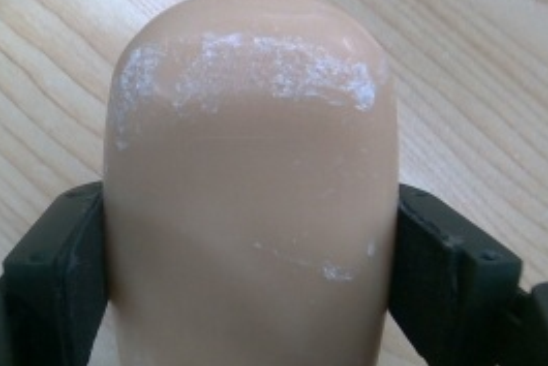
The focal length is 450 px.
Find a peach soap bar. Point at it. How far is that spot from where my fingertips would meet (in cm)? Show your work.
Where the fingertips would meet: at (251, 226), depth: about 11.2 cm
Peach soap bar: at (251, 131), depth: about 7.3 cm
Forward = object depth - fingertip depth = 7.3 - 11.2 = -3.9 cm
Right of the fingertips: about -0.3 cm
Down from the fingertips: about -1.8 cm
Total distance = sqrt(forward^2 + right^2 + down^2) = sqrt((-3.9)^2 + (-0.3)^2 + (-1.8)^2) = 4.3 cm
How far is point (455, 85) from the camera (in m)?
0.145
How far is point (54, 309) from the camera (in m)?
0.067
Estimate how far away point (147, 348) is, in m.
0.085
